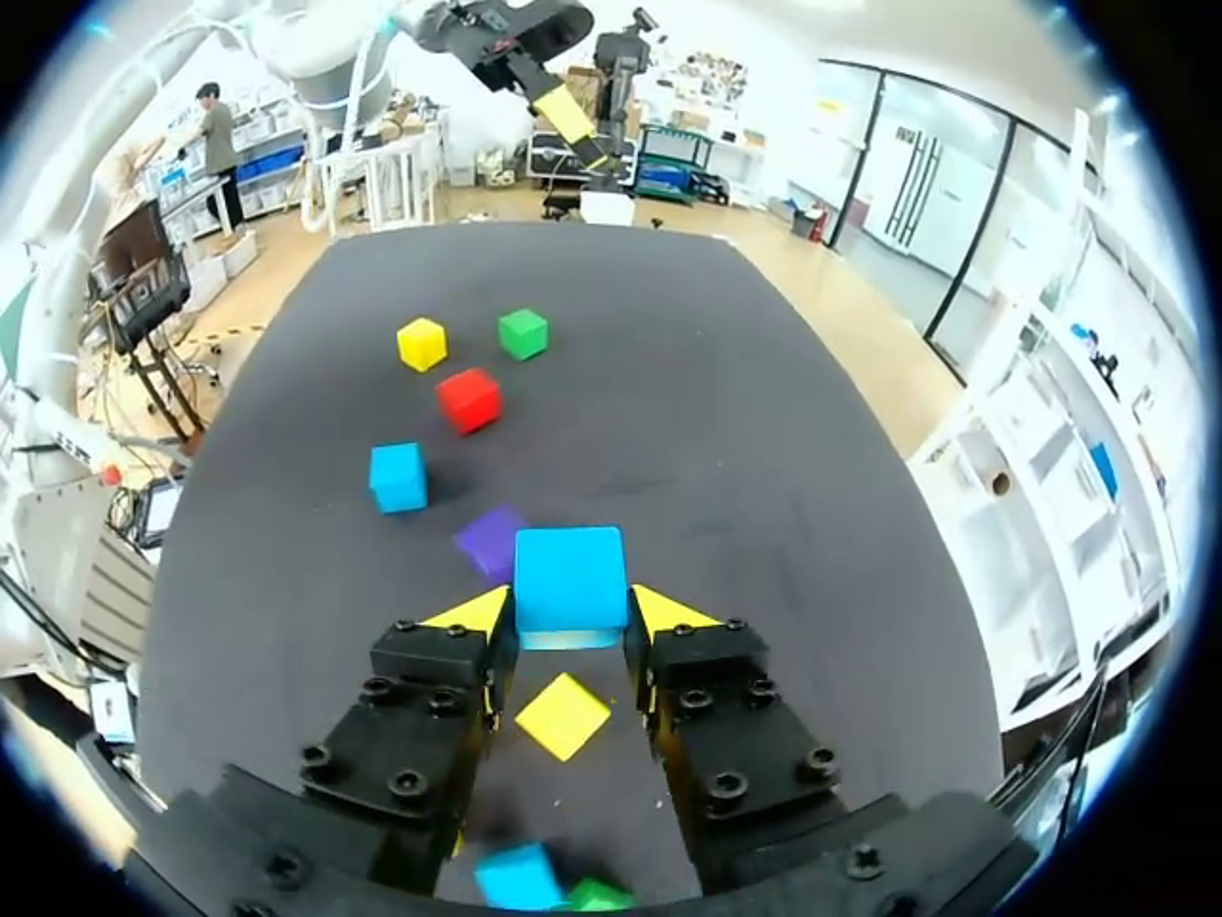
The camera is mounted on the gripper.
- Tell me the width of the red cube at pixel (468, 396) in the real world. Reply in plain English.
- The red cube at pixel (468, 396) is roughly 4.0 centimeters across.
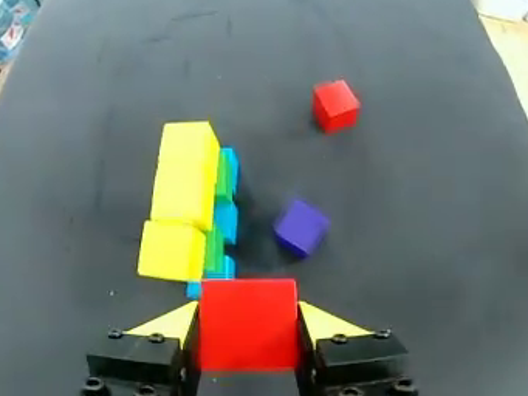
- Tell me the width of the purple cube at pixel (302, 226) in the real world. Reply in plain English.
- The purple cube at pixel (302, 226) is roughly 3.2 centimeters across.
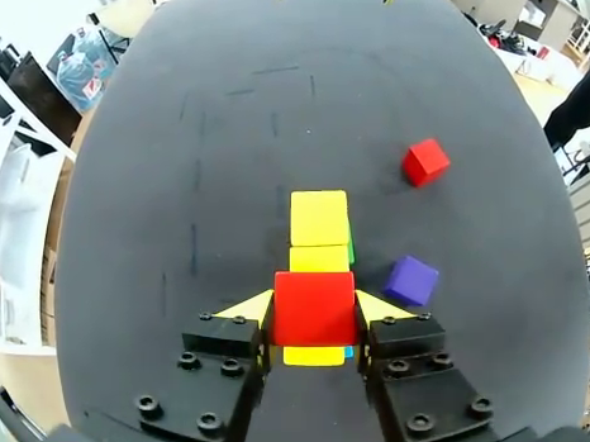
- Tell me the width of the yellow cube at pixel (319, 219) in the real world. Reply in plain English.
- The yellow cube at pixel (319, 219) is roughly 3.0 centimeters across.
